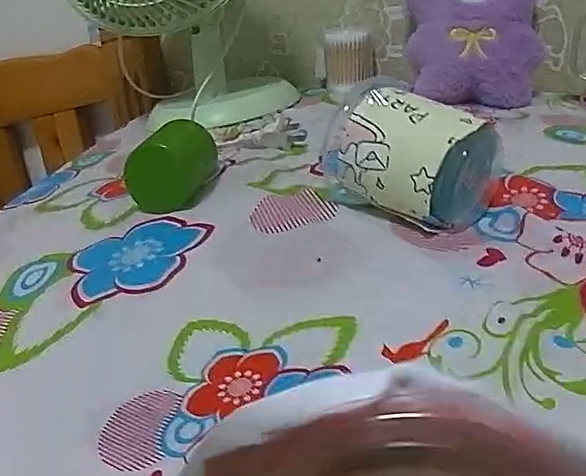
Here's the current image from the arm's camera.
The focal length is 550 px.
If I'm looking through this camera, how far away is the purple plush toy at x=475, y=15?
49.0 centimetres
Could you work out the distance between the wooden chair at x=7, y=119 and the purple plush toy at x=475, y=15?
70.2 centimetres
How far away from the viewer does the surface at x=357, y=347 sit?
20.1 centimetres
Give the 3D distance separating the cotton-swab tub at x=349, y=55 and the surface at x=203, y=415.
50.8 centimetres
